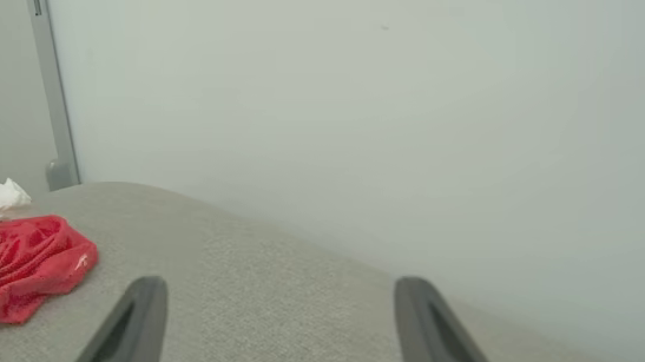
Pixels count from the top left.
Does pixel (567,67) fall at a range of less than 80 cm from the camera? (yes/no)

Yes.

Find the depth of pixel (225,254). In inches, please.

Pixel (225,254) has a depth from the camera of 18.6 in.

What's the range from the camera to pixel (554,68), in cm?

The distance between the lens and pixel (554,68) is 50.0 cm.

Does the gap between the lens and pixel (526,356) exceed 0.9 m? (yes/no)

No.

